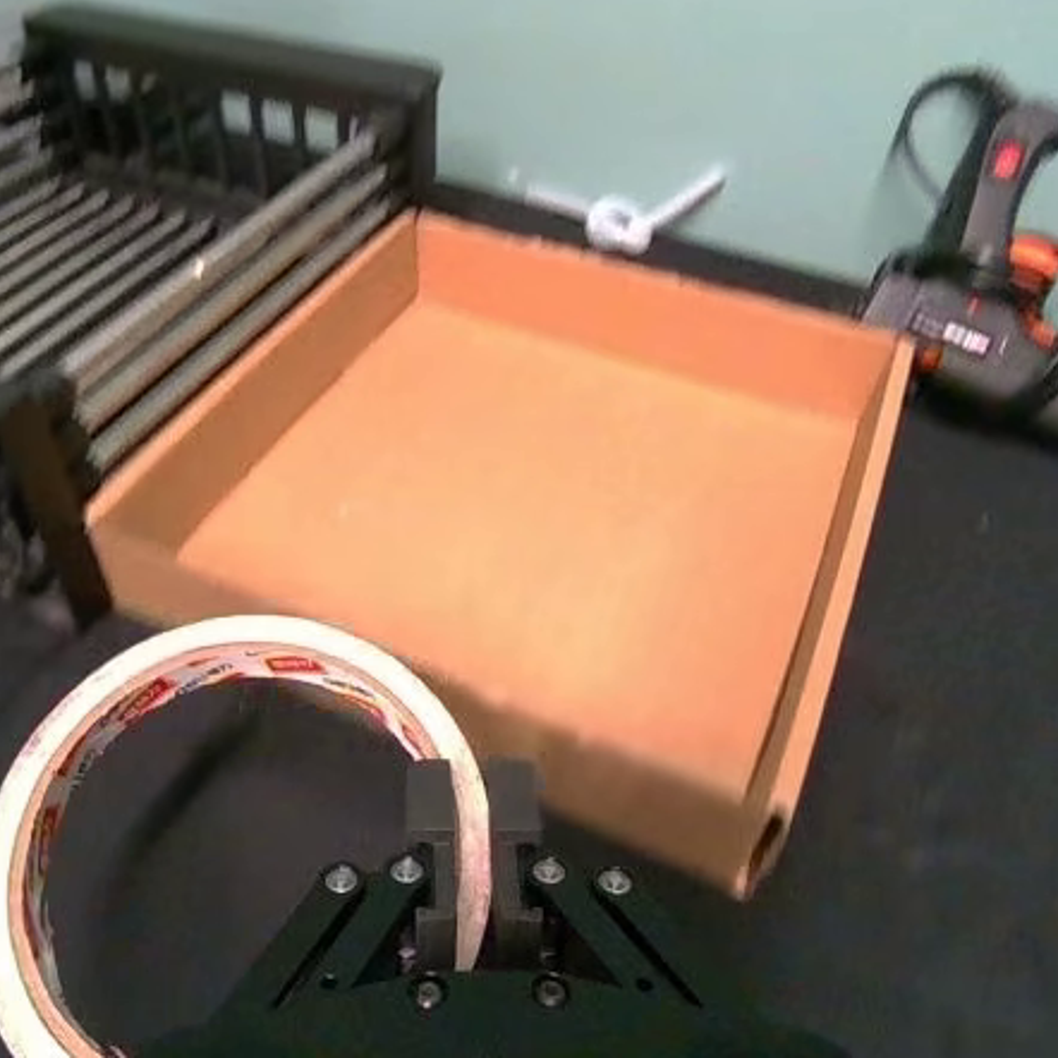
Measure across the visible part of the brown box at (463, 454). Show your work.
True size ≈ 20.1 cm
Endpoints: (246, 355), (843, 627)
Size in pixels = √((843 − 246)² + (627 − 355)²) = 656 px
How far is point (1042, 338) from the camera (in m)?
0.33
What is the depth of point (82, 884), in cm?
22.8
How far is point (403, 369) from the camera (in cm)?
37.5
